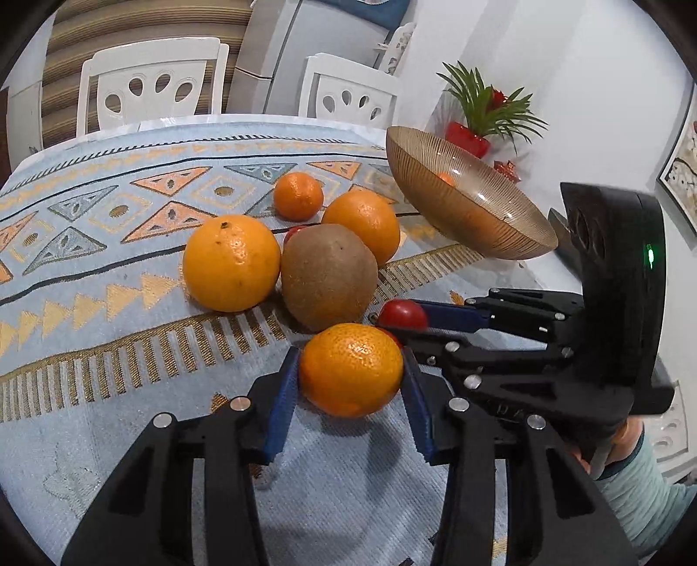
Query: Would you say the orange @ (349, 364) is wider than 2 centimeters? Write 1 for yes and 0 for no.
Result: 1
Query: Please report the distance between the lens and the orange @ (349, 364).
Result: Its depth is about 3.8 inches.
